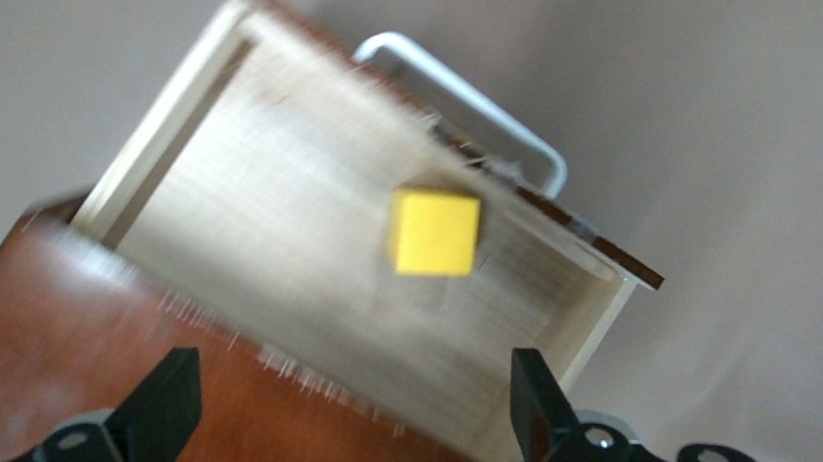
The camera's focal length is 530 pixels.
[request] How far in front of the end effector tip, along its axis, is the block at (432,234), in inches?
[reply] ~7.5 in
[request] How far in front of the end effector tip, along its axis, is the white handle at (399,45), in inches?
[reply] ~10.7 in
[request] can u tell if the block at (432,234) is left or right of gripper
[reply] Right
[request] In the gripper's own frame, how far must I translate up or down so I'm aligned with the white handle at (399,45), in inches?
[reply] Up: 5.2 in
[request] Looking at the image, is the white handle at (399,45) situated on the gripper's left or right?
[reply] Right
